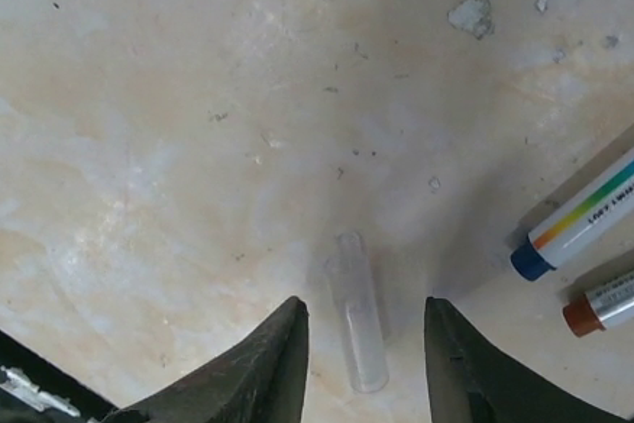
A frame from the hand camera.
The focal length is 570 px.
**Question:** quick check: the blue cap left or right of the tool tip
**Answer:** right

